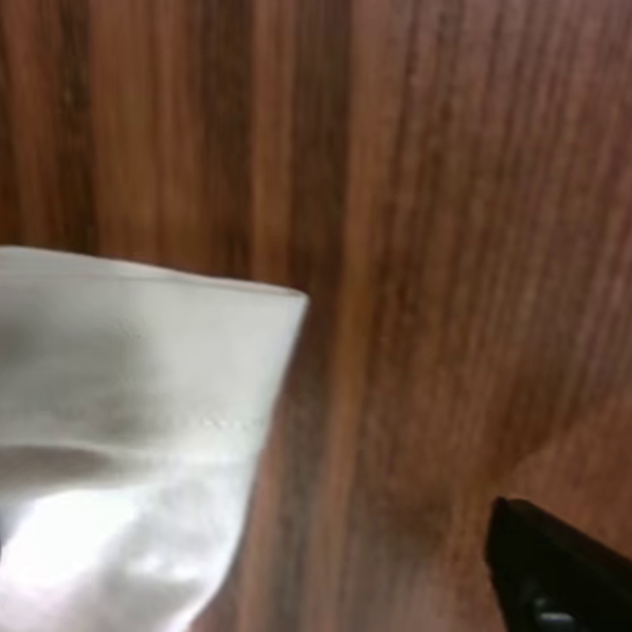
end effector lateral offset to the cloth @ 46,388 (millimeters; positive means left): +31
